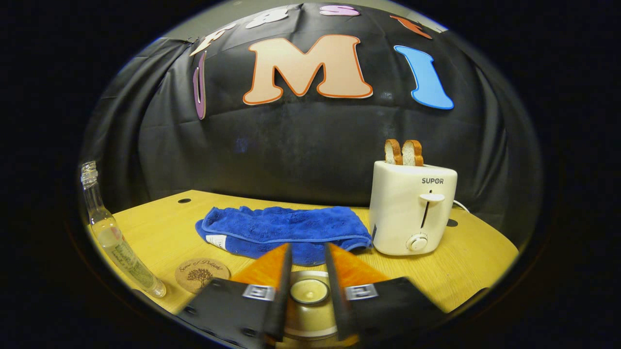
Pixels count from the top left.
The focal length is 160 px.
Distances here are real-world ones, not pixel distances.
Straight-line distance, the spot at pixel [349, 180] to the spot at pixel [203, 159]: 58 centimetres.
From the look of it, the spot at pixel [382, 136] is 38 centimetres from the camera.
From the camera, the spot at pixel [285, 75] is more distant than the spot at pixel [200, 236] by 11 centimetres.
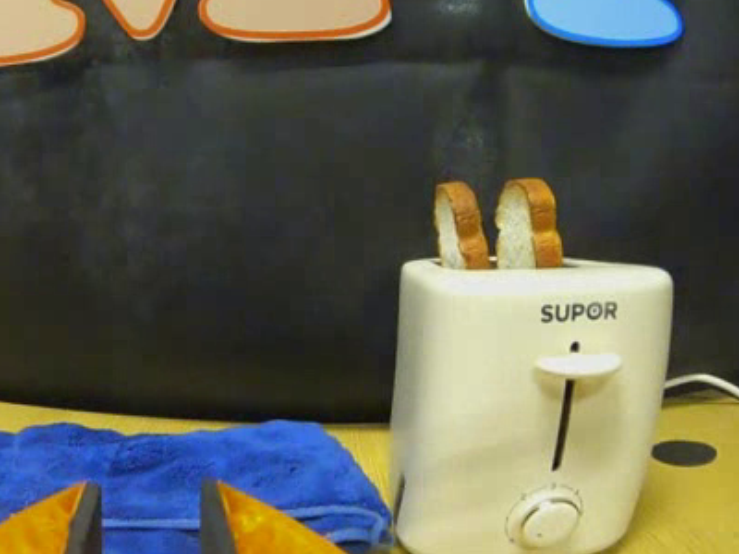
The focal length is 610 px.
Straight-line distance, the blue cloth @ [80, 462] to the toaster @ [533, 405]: 26 centimetres.
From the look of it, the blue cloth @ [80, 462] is 31 centimetres from the camera.
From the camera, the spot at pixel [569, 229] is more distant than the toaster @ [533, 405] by 23 centimetres.
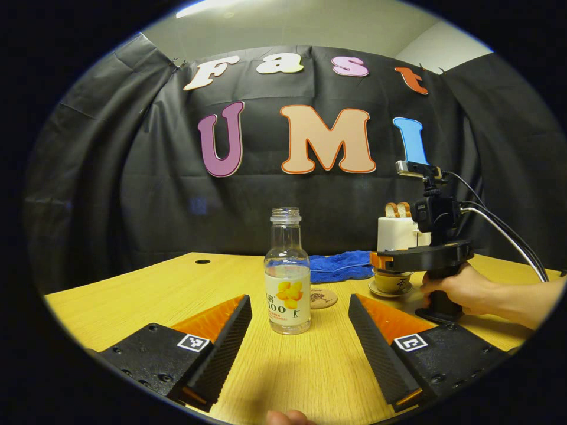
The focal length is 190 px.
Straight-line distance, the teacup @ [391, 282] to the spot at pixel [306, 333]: 18 centimetres.
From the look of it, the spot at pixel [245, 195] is 69 centimetres from the camera.
